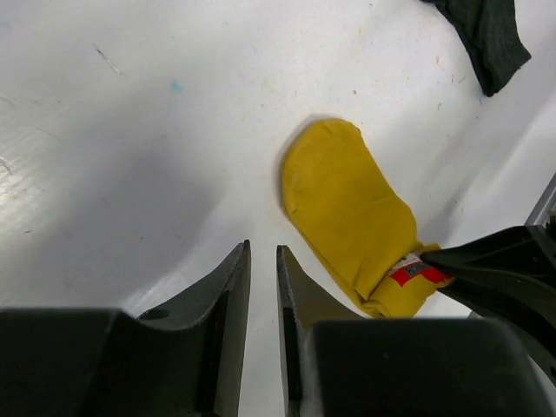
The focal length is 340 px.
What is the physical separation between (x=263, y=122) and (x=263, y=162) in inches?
0.94

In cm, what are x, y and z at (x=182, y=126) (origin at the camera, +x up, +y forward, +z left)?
(4.5, 18.2, 5.1)

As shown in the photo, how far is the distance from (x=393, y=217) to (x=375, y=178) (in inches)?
1.39

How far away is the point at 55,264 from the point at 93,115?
0.072 m

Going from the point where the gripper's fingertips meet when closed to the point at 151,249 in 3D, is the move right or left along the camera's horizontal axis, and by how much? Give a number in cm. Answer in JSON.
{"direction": "left", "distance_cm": 6.1}

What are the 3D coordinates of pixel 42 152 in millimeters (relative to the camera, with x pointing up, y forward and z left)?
(26, 151, 105)

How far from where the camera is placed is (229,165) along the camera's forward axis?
0.200 meters

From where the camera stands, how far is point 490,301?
239mm

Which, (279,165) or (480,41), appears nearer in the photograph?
(279,165)

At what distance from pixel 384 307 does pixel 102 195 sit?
200 millimetres

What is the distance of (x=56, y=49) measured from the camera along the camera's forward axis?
0.149 meters

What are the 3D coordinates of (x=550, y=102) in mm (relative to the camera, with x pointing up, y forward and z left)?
(133, 416, -338)

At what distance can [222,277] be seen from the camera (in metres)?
0.102

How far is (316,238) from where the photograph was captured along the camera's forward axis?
0.770 ft

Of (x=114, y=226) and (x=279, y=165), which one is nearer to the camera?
(x=114, y=226)

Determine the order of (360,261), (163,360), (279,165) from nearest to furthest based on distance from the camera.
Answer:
(163,360) → (279,165) → (360,261)

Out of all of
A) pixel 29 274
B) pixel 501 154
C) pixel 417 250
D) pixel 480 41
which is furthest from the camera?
pixel 501 154

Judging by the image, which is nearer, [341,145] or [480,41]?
[341,145]

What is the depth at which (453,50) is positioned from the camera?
0.301 meters

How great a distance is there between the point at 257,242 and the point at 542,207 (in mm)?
418

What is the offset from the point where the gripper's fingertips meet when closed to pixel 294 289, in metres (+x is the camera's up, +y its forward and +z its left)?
(-0.004, -0.056, -0.011)

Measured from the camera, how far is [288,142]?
0.721 feet

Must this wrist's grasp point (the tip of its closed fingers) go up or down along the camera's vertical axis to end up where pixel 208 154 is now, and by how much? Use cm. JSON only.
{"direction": "up", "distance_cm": 5.0}

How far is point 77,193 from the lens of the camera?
16.0 centimetres

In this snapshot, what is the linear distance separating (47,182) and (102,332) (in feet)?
0.493

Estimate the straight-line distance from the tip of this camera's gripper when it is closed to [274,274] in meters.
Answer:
0.080

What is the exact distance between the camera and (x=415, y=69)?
0.277 metres
